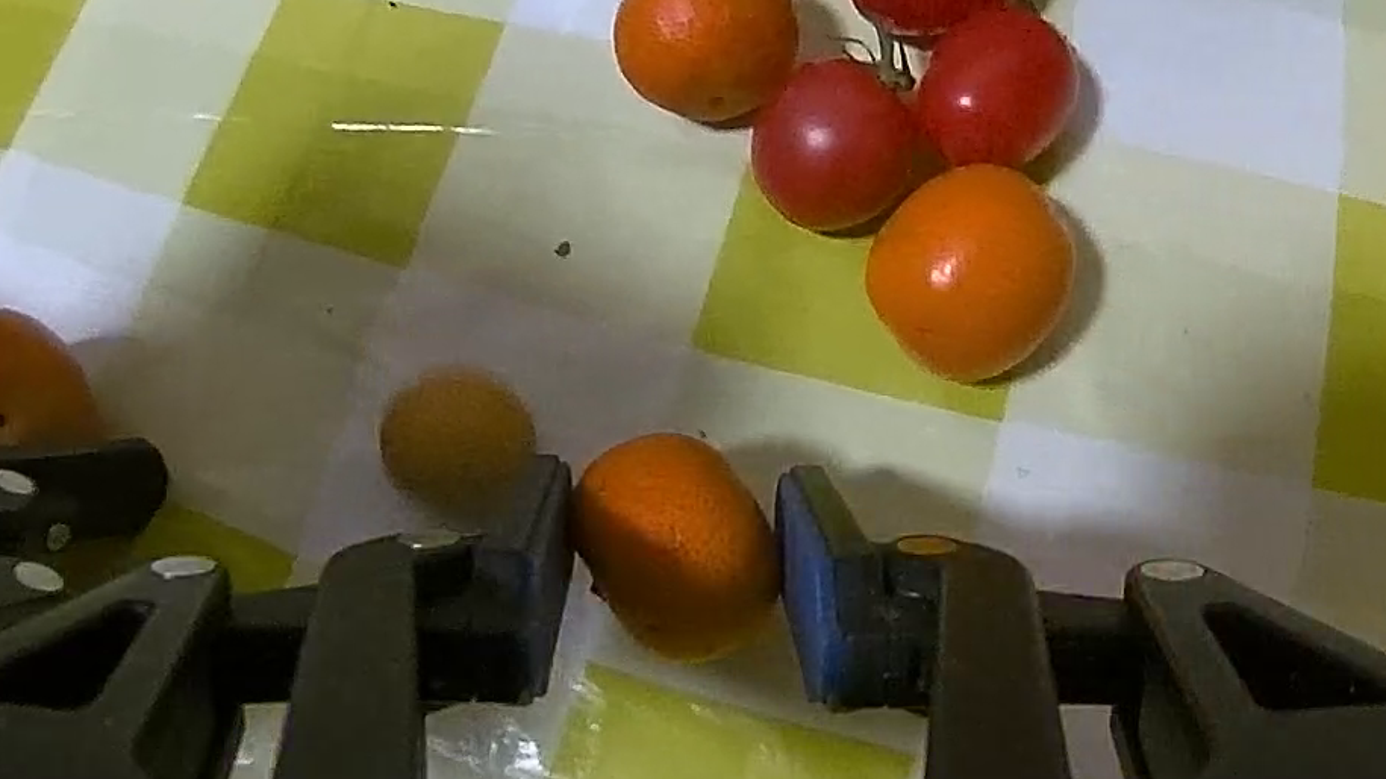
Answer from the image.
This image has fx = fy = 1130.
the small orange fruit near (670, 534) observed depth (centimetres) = 12.5
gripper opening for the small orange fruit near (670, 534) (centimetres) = 2.1
